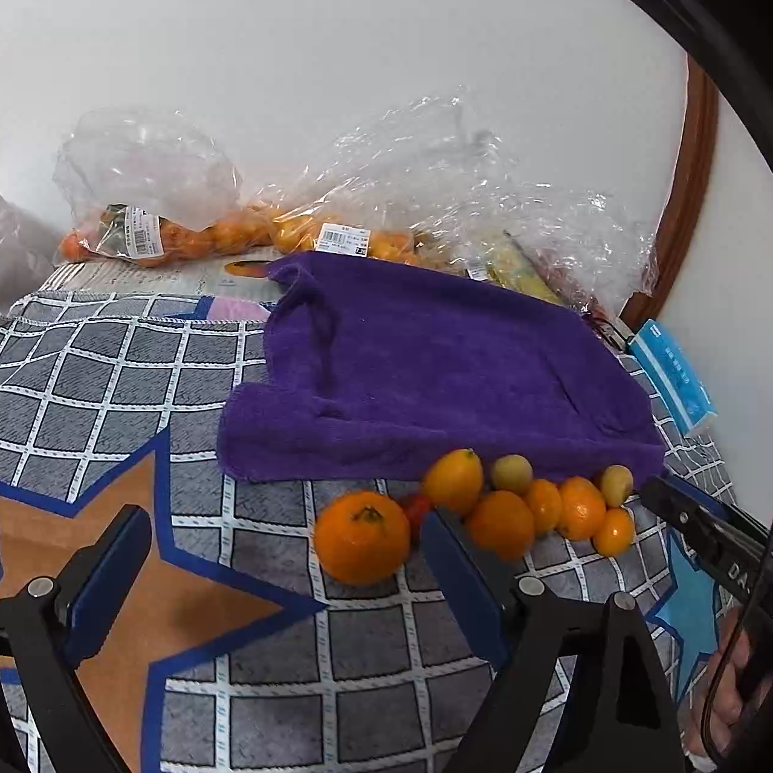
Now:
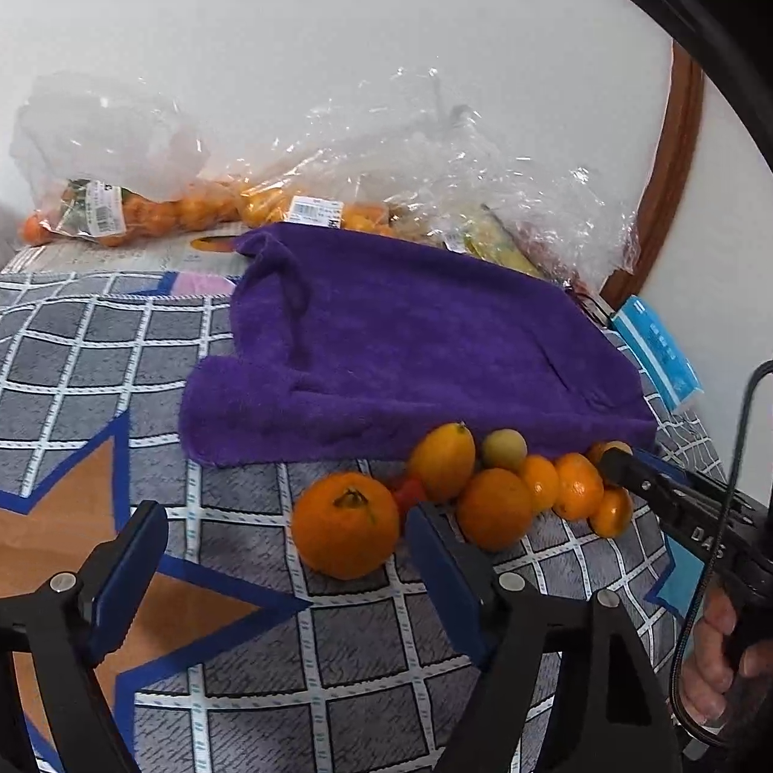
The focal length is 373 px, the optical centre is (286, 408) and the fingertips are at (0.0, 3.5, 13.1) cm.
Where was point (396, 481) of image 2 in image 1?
[409, 501]
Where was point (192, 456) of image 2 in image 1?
[228, 472]
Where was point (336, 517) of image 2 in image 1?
[354, 530]
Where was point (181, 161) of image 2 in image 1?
[216, 193]
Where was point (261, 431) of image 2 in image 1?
[290, 452]
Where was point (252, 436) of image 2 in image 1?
[281, 456]
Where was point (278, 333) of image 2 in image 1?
[308, 361]
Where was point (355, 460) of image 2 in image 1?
[373, 480]
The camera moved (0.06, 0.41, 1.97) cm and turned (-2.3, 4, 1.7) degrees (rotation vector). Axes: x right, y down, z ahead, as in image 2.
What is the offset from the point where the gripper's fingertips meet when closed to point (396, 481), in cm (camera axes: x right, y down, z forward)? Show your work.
In image 1: (409, 501)
Lens distortion: too large to triangulate
Depth ≈ 16.2 cm
Right of the camera ≈ 5.0 cm
Down from the camera ≈ 3.3 cm
Offset = (right, down, depth) - fingertips = (5.0, 3.3, 16.2) - (0.0, 3.5, 13.1) = (5.0, -0.2, 3.1) cm
Would closing now pinch that exact spot? no
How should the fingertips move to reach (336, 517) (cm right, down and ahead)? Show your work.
In image 1: (354, 530)
Lens distortion: small
Without the rotation = (354, 530) rotated by (2.3, -4, -1.7) degrees = (330, 511)
Parallax in x = 330 - 336 = -6 px, too small to triangulate
Depth ≈ 12.8 cm
Right of the camera ≈ 1.8 cm
Down from the camera ≈ 3.9 cm
Offset = (right, down, depth) - fingertips = (1.8, 3.9, 12.8) - (0.0, 3.5, 13.1) = (1.8, 0.4, -0.3) cm
Would closing now pinch that exact spot? yes
